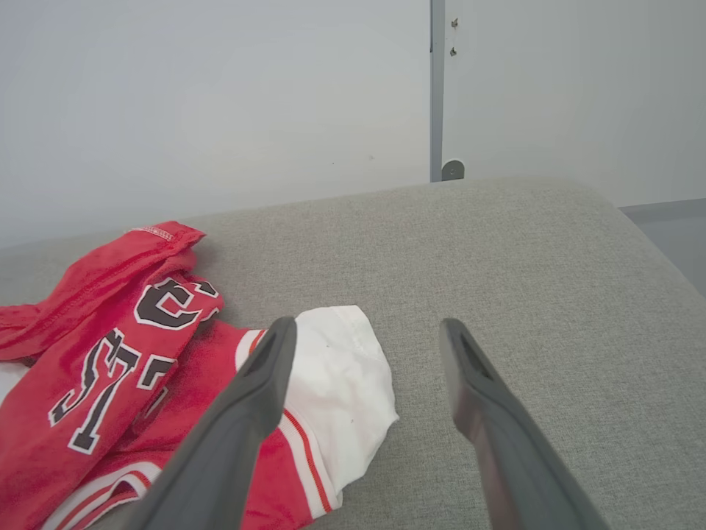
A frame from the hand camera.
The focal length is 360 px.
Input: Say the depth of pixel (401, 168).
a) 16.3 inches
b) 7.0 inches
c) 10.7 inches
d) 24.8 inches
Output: d)
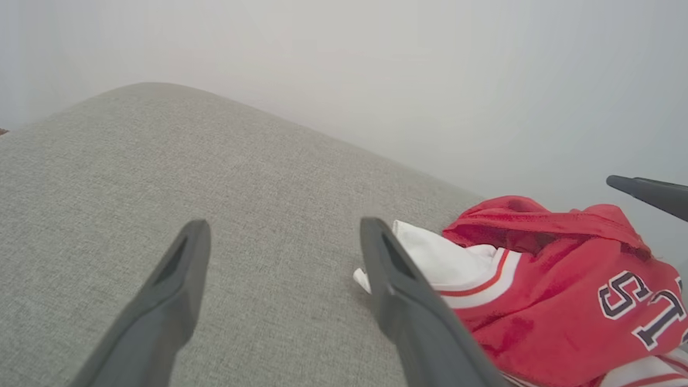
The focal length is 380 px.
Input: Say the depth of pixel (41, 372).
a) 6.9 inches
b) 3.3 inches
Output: a)
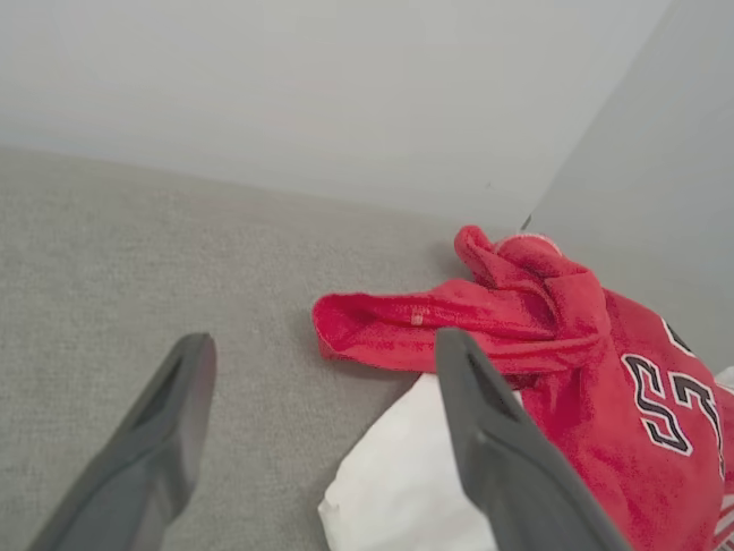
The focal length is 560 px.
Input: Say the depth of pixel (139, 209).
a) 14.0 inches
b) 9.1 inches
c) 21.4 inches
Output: a)
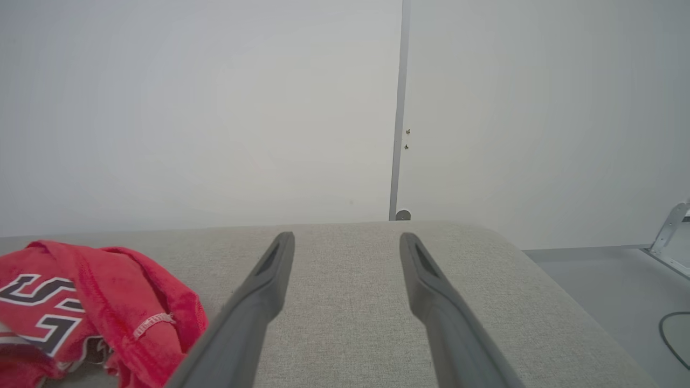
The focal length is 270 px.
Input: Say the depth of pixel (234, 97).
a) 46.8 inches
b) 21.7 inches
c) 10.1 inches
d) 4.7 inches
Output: b)
